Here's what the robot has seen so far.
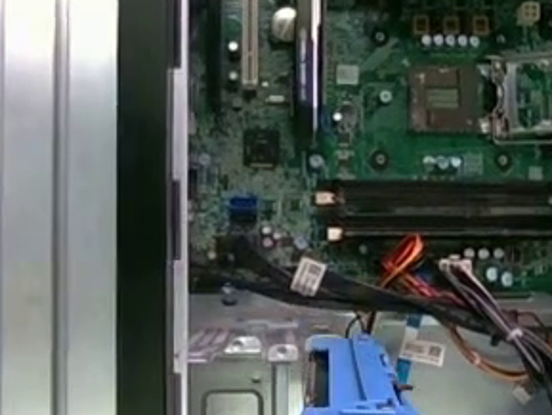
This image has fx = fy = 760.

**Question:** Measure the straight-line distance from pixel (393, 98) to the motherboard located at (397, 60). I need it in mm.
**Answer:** 23

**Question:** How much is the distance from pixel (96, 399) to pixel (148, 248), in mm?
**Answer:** 202

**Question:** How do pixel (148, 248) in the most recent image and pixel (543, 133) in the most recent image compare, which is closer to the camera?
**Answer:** pixel (148, 248) in the most recent image

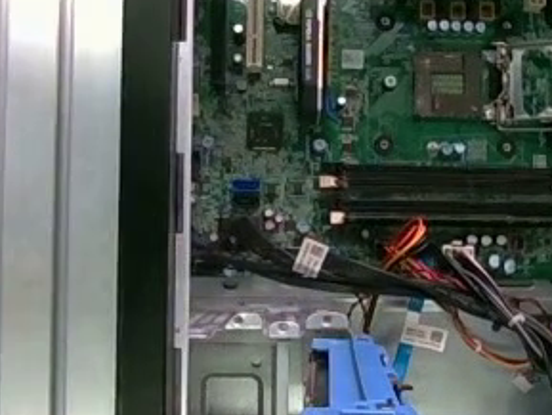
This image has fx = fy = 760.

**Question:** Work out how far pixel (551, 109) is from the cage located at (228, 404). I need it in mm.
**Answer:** 260

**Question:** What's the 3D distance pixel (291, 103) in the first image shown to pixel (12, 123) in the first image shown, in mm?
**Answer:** 171

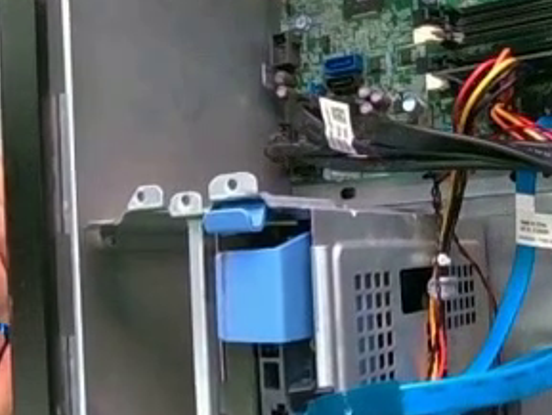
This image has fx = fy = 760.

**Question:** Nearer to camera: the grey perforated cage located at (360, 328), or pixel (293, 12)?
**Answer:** grey perforated cage located at (360, 328)

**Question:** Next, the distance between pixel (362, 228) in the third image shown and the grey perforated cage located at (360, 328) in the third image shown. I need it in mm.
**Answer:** 32

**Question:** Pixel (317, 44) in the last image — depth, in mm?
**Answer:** 368

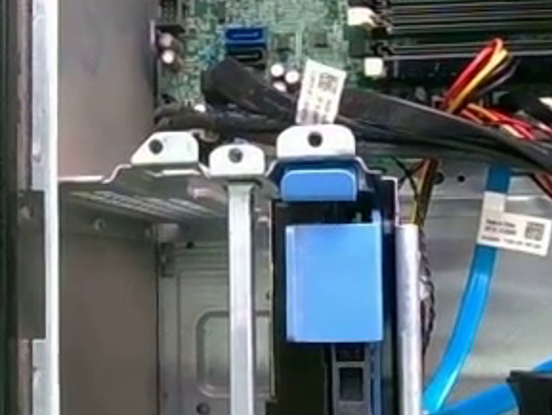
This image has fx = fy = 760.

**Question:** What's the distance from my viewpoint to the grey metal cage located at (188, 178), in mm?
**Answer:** 184

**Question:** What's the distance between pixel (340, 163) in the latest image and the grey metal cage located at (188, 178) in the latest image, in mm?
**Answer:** 38

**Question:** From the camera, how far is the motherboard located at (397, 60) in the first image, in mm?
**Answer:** 460

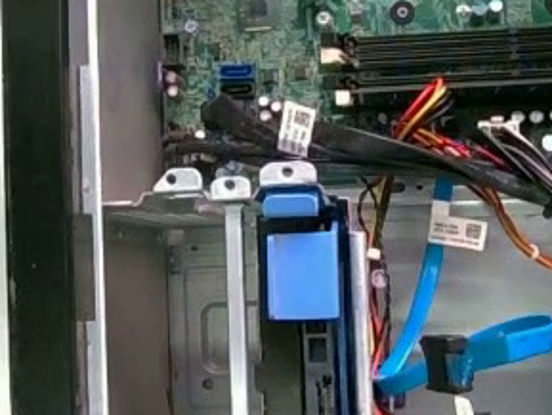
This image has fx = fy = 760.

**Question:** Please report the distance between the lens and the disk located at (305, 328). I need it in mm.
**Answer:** 233

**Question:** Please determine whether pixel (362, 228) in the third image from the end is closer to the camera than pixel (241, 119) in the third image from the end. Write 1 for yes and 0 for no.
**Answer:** 1

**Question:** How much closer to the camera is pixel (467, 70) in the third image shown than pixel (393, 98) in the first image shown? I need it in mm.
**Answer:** 165

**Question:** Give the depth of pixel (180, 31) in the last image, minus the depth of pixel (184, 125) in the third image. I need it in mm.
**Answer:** 65

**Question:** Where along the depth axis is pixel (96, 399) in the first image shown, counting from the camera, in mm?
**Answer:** 460

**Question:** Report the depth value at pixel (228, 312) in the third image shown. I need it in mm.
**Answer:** 217

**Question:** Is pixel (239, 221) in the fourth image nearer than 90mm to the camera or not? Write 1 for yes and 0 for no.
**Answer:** 0

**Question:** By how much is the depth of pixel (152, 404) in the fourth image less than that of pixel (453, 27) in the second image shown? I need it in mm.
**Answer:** 146

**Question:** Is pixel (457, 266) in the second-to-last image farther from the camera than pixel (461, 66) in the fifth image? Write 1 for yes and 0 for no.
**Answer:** 0

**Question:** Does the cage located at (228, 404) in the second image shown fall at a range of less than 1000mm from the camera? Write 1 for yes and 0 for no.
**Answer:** 1

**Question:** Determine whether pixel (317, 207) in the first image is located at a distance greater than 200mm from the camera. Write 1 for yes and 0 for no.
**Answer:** 1

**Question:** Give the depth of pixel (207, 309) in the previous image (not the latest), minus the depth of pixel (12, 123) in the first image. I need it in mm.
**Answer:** -149

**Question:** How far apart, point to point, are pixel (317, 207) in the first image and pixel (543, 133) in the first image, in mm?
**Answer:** 144

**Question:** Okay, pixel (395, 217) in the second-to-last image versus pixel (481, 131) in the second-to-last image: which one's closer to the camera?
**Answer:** pixel (395, 217) in the second-to-last image

